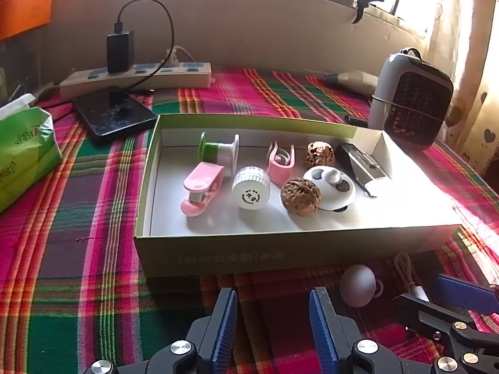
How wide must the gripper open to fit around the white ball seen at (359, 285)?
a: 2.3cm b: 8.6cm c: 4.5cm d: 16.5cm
a
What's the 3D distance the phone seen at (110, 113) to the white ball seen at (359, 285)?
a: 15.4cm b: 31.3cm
b
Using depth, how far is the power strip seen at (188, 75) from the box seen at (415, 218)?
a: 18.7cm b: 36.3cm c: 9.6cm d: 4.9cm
b
